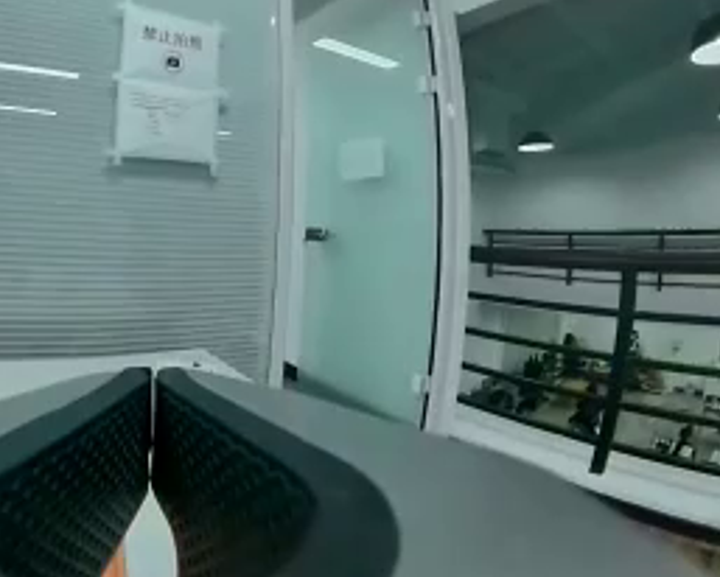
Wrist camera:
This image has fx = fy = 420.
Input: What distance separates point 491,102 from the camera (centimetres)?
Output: 405.4 cm
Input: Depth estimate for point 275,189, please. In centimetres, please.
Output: 132.4 cm
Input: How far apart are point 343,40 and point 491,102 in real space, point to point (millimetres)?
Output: 2660 mm
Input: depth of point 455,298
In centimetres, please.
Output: 207.5 cm
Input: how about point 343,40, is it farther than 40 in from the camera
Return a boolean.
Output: True
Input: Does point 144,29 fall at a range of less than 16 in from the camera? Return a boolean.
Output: False
